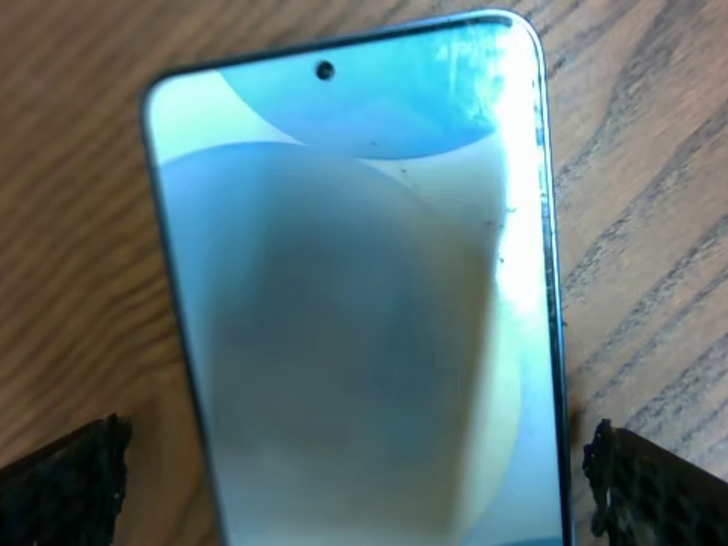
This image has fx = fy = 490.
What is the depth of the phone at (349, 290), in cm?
9.6
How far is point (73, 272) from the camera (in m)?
0.111
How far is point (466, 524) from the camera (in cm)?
10.1
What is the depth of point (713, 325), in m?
0.098
